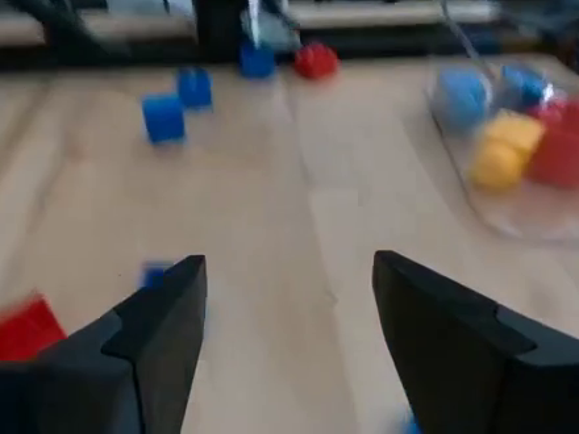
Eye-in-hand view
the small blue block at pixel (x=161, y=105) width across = 1.2 inches
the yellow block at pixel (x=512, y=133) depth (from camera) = 11.6 inches
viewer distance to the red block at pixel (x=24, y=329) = 8.1 inches
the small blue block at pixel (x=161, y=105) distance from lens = 13.5 inches
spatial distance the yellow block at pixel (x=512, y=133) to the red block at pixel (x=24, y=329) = 12.8 inches
